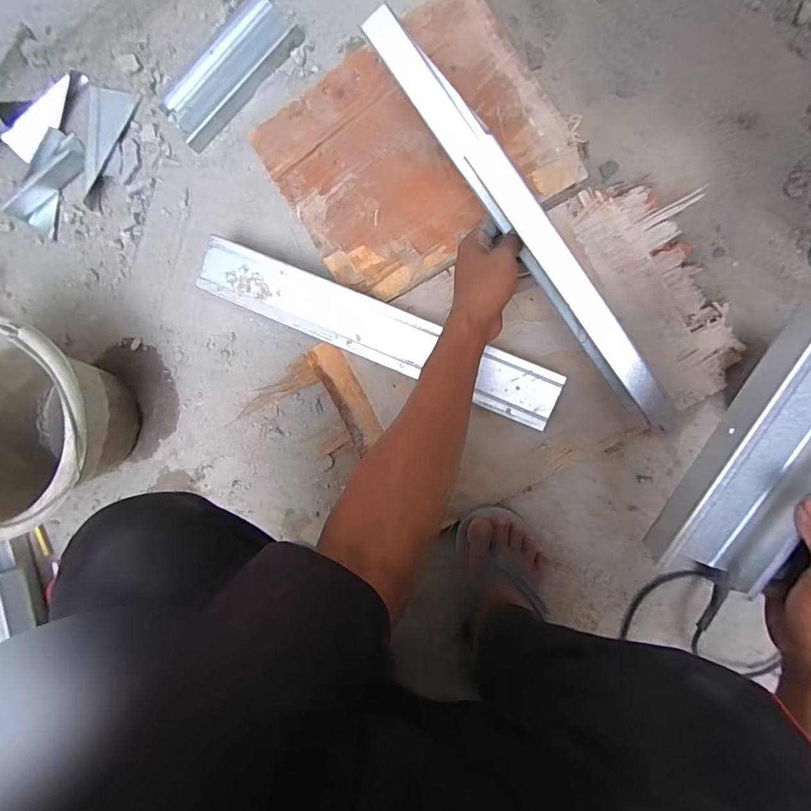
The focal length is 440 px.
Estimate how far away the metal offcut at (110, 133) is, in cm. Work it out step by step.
Opposite edges: (95, 86), (86, 198)
Real size ~ 16.4 cm
Size in pixels = sqrt((95 - 86)**2 + (198 - 86)**2) = 112 px
Depth = focal length * real size / size in pixels = 440 * 16.4 / 112 = 64.4 cm
